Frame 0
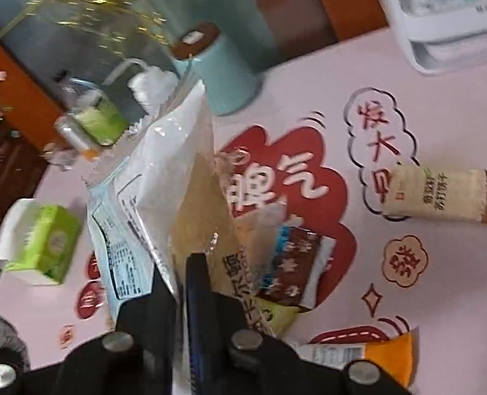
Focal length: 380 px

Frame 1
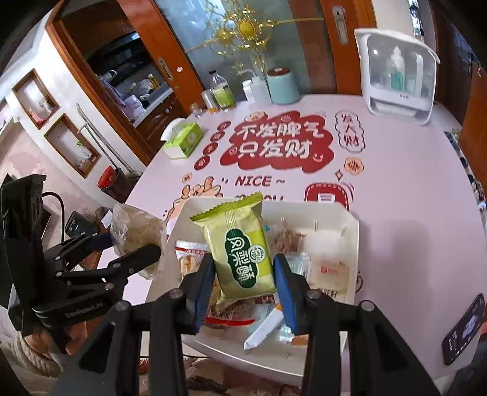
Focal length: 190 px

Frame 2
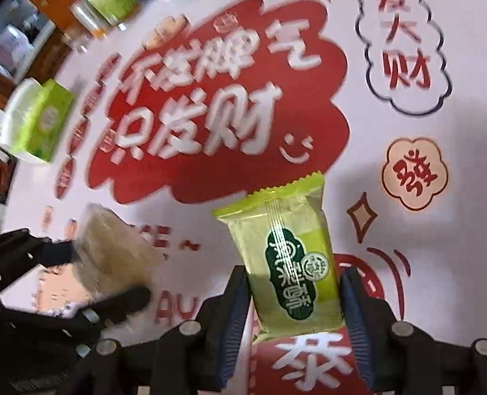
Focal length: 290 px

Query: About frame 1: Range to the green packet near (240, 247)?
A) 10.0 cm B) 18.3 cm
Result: A
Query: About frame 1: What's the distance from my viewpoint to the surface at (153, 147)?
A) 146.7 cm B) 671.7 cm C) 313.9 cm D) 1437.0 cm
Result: A
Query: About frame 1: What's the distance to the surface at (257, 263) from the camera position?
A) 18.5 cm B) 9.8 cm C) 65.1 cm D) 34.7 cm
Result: B
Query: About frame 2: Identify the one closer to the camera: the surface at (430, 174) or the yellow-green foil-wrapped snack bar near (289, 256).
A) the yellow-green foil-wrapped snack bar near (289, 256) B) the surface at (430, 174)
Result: A
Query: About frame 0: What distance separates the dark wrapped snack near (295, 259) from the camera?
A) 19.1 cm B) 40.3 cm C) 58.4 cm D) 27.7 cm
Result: B
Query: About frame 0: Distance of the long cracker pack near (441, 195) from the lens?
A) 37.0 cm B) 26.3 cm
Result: A
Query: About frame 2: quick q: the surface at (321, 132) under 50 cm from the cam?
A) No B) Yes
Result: B
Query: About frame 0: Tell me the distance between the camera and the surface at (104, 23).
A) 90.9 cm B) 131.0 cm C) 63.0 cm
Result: C
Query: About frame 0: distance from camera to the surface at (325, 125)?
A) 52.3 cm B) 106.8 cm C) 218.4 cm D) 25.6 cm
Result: A
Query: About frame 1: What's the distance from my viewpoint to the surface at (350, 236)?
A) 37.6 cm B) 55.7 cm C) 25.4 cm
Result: C
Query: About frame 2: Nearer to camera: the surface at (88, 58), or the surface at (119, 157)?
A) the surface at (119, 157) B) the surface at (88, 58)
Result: A
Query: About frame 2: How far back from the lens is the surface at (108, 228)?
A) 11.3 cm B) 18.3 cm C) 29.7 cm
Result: B
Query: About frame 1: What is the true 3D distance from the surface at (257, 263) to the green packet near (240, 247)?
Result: 1.3 cm.
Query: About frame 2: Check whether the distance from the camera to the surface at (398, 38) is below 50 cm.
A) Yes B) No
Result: A
